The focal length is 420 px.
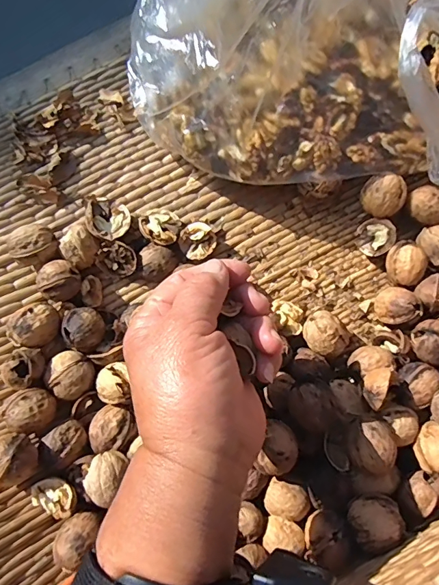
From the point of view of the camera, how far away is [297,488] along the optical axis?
29.0cm

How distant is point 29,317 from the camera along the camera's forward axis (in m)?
0.297

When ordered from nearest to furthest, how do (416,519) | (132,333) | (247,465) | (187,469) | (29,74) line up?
(187,469) → (247,465) → (132,333) → (416,519) → (29,74)

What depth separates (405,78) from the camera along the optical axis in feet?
0.798

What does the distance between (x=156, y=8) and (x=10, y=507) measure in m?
0.338

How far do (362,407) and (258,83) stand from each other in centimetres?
25.0

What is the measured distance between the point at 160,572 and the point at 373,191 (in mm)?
287

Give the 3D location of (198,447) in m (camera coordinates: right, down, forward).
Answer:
(-0.008, 0.062, 0.170)

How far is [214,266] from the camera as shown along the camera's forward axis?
23.2cm

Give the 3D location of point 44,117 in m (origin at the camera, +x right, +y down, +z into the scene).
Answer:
(-0.143, -0.143, 0.345)

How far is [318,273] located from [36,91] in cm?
28.7

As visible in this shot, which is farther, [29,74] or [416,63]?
[29,74]

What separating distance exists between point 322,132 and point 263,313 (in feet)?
0.555

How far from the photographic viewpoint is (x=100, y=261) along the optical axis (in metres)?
0.333

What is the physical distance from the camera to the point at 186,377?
17.8 cm

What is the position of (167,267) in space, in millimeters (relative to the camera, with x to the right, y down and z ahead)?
(-42, -20, 336)

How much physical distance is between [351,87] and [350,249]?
0.403ft

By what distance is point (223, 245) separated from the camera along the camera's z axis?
350 mm

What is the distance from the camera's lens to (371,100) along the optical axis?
0.329 meters

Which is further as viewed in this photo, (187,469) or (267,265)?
(267,265)

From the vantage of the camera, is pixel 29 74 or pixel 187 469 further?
pixel 29 74

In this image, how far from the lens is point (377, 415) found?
0.954 ft

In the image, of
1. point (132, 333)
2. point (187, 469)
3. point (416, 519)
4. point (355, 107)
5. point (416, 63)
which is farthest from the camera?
point (355, 107)
